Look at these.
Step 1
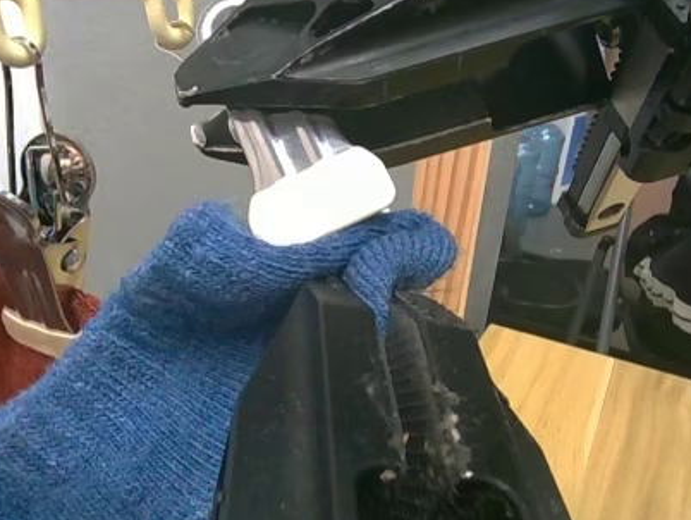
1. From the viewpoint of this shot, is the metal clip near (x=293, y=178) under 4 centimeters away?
no
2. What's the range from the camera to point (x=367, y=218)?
about 10.3 centimeters
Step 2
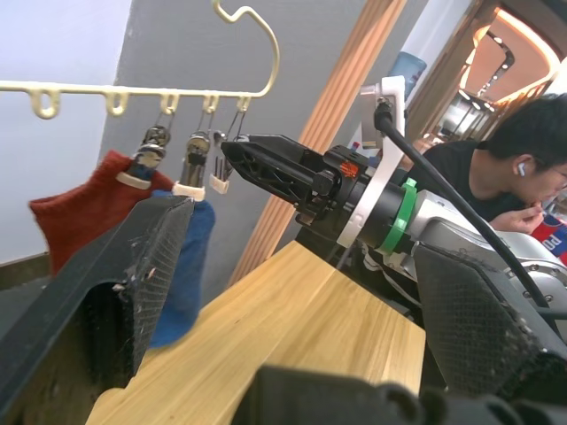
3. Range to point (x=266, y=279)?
about 56.7 centimeters
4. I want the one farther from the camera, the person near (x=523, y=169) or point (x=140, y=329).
the person near (x=523, y=169)
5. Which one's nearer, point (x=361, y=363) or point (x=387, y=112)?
point (x=387, y=112)
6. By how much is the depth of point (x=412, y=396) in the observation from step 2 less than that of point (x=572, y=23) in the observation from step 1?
5.9 centimeters
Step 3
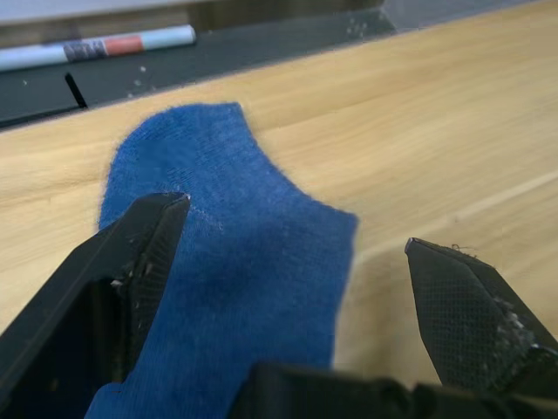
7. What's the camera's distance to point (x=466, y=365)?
about 7.3 centimeters
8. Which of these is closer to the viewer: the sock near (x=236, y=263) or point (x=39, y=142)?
the sock near (x=236, y=263)
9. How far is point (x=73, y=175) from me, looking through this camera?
about 14.4 centimeters
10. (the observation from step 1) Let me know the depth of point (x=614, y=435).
about 45.5 centimeters
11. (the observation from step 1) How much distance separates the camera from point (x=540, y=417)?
about 47.6 centimeters
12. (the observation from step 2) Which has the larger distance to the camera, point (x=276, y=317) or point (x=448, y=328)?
point (x=276, y=317)
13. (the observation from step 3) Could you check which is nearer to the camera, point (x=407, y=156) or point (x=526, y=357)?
point (x=526, y=357)
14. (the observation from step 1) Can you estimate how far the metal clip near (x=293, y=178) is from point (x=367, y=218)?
about 1.3 centimeters
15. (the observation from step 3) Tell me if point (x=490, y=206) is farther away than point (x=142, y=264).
yes
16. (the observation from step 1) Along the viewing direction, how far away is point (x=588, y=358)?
about 54.6 centimeters
